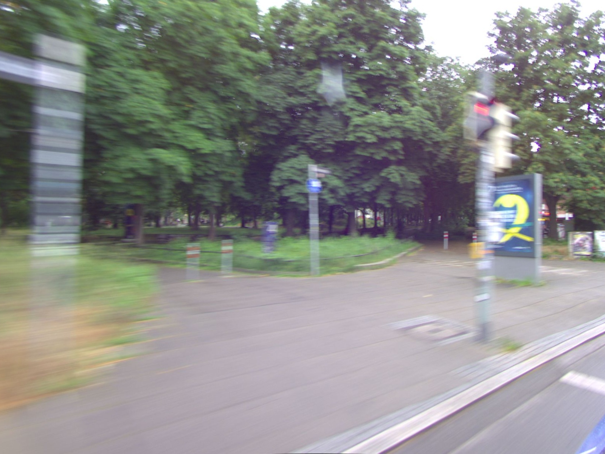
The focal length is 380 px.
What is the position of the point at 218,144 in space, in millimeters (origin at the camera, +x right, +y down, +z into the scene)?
(-3964, -3763, 17957)

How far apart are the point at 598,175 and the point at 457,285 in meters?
12.5

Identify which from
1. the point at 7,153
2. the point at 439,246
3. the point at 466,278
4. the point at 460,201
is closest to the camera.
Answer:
the point at 466,278

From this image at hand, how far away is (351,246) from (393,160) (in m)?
10.3

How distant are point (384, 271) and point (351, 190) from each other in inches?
461

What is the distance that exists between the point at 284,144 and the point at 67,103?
20726 millimetres

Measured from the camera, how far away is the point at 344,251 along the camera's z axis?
12.6 meters

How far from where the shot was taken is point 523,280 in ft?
28.0

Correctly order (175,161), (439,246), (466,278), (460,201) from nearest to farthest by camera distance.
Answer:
(466,278) < (175,161) < (439,246) < (460,201)

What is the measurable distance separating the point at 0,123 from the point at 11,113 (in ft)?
4.41

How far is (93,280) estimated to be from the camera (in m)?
6.01

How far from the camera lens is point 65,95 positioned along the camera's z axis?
134 inches

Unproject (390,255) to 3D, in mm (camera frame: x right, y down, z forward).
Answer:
(3332, 1043, 14094)

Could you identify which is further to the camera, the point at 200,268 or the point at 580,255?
the point at 580,255

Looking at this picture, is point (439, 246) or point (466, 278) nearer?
point (466, 278)

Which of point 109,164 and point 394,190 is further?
point 394,190

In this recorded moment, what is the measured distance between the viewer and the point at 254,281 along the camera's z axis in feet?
30.9

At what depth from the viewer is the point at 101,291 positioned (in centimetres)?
593

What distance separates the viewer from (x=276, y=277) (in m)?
10.2

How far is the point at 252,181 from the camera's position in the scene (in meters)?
25.5

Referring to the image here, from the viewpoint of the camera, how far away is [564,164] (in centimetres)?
1715

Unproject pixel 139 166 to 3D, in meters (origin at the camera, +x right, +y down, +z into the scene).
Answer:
(-6.15, -2.20, 14.51)

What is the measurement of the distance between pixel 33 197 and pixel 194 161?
14453 mm
